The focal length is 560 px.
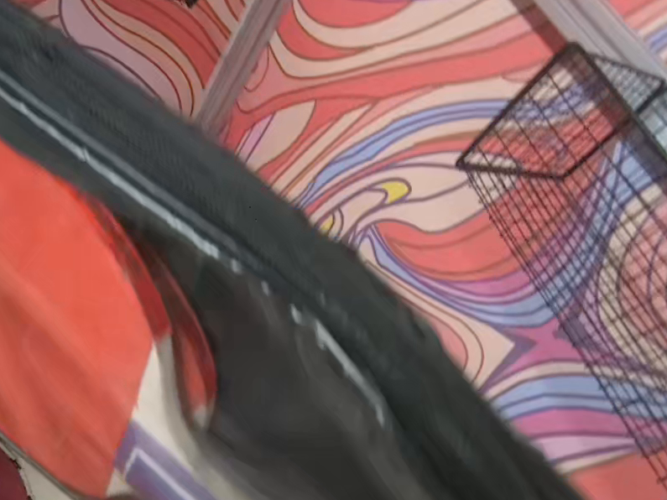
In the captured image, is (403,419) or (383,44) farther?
(383,44)

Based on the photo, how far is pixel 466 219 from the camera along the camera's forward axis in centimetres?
63.6

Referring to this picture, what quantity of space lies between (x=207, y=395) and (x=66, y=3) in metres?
0.673

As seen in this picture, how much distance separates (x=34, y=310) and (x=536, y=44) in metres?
0.545

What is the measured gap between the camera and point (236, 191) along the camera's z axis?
122 millimetres

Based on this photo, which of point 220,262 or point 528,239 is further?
point 528,239

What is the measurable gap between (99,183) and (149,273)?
0.023m

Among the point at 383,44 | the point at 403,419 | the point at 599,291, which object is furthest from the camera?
the point at 383,44

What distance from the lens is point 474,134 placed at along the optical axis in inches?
24.88

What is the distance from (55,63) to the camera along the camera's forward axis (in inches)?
4.73

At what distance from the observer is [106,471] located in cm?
16.8

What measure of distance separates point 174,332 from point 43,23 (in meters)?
0.073

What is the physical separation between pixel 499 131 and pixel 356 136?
0.177m

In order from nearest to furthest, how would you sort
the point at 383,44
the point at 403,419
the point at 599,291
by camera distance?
the point at 403,419, the point at 599,291, the point at 383,44

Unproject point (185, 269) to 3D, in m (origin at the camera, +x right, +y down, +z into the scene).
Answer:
(-0.034, 0.004, 0.125)

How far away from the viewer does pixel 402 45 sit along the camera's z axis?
68.7 centimetres

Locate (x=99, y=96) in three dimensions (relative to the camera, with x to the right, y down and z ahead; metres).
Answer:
(-0.051, -0.031, 0.121)

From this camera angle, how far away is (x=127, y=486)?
16.4cm

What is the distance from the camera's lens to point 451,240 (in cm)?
64.6

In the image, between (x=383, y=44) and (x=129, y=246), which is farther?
(x=383, y=44)

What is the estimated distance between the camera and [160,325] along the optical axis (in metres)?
0.135

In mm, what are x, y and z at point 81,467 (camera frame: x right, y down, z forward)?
(-88, 71, 176)

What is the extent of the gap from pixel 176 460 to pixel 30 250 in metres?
0.067
